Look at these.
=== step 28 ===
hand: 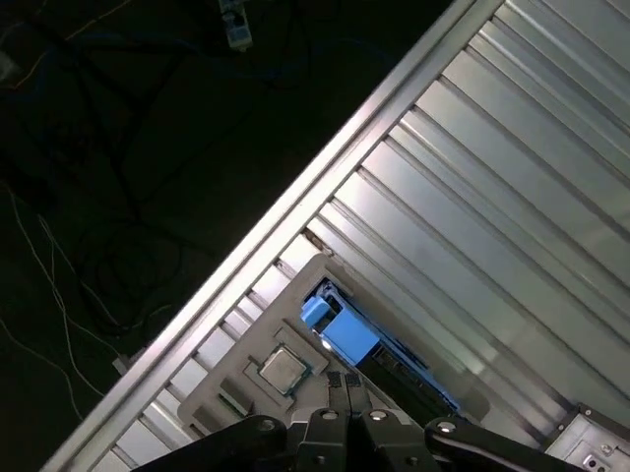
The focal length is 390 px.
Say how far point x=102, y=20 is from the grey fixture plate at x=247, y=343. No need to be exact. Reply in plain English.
The distance is about 133 centimetres.

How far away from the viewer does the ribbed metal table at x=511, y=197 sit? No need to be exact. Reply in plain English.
The depth is 37 centimetres.

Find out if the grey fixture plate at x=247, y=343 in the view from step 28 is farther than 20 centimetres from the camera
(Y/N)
Y.

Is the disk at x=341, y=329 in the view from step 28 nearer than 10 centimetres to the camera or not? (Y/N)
N.

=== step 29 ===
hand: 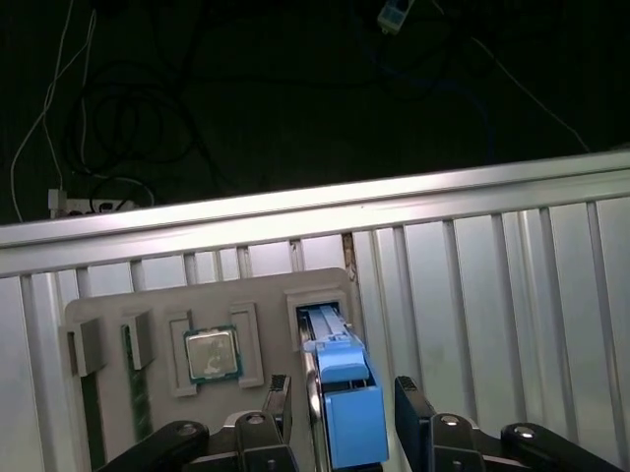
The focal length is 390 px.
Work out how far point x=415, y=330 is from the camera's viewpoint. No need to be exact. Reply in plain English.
30 centimetres or so.

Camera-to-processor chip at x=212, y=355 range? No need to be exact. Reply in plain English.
Close to 27 centimetres.

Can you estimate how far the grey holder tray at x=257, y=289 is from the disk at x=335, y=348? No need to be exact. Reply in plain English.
Best guess: 14 centimetres.

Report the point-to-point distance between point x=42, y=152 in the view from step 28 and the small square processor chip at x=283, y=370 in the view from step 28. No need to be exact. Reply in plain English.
128 centimetres

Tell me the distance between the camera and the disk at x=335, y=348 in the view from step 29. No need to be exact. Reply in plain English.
Close to 16 centimetres.

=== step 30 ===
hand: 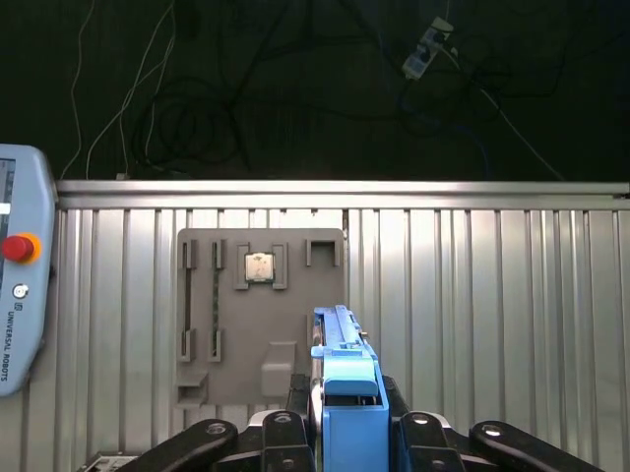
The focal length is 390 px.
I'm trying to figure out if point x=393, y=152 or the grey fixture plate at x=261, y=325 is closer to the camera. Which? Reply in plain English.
The grey fixture plate at x=261, y=325, I think.

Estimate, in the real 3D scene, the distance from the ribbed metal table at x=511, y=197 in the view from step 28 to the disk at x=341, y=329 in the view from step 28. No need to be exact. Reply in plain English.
I'd say 25 centimetres.

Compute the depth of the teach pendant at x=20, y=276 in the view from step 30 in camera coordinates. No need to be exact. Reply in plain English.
Close to 45 centimetres.

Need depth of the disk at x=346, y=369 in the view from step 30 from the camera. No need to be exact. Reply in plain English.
Estimated at 14 centimetres.

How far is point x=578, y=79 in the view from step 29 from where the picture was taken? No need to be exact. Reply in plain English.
Depth: 118 centimetres.

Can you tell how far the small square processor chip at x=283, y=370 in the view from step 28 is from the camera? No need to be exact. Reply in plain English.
The small square processor chip at x=283, y=370 in the view from step 28 sits about 35 centimetres away.

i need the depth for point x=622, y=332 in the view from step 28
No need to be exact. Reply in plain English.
I'd say 37 centimetres.

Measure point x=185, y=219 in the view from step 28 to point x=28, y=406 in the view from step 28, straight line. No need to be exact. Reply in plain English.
I get 79 centimetres.

